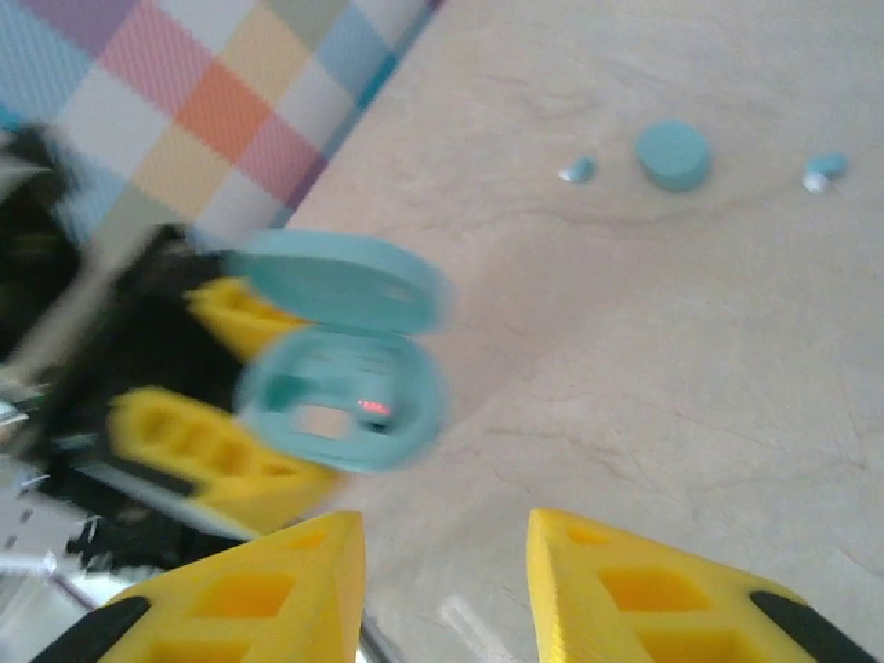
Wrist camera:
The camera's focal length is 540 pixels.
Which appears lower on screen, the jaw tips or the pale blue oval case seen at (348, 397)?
The jaw tips.
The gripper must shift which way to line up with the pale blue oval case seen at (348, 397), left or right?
Left.
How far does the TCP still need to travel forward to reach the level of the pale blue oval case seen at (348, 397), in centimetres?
5.6 cm.
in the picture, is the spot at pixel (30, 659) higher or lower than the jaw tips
Lower.
